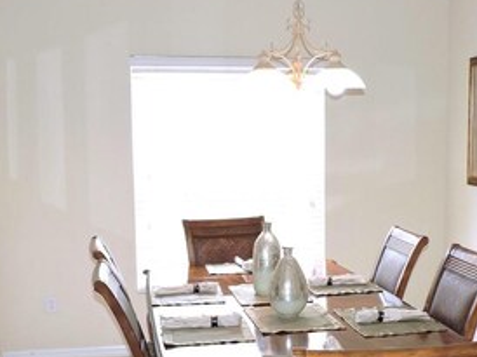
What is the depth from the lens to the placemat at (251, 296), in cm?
356.3
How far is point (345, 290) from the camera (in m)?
3.699
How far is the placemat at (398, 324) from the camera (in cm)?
297.7
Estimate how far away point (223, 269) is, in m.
4.254
